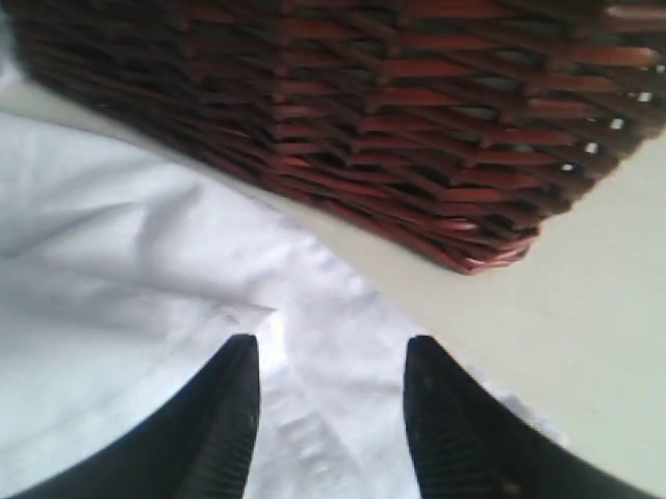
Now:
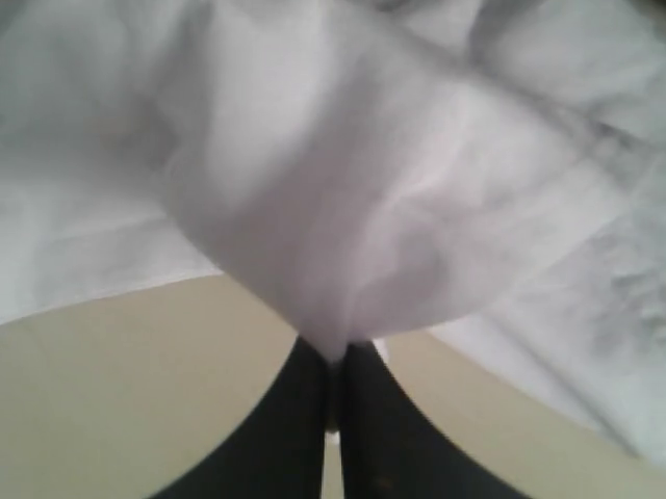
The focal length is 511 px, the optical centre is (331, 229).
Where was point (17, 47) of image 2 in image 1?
out of view
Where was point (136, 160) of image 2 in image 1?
out of view
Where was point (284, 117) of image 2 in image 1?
out of view
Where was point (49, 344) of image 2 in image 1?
out of view
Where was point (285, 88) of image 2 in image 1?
out of view
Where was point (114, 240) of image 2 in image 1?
out of view
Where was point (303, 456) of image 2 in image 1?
on the gripper
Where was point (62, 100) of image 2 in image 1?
out of view
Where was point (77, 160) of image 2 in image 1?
out of view
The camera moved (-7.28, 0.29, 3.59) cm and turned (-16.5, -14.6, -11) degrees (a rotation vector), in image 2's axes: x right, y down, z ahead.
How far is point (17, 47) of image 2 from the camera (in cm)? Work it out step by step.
Same point in image 1: out of view, so can't triangulate
Depth: about 21.2 cm
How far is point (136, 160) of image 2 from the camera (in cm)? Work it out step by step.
Same point in image 1: out of view, so can't triangulate
Depth: about 21.3 cm
